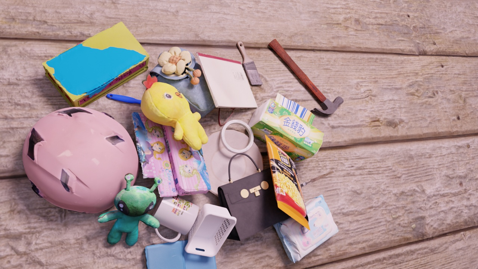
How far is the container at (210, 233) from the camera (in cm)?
80.6
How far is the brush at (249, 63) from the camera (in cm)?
103.8
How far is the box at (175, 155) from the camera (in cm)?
83.1
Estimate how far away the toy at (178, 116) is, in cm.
81.6
